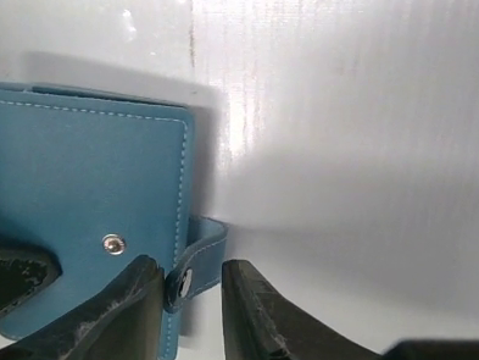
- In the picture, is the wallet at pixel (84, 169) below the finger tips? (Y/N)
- N
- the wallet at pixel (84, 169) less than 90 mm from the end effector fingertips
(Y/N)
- Y
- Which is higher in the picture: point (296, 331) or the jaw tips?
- the jaw tips
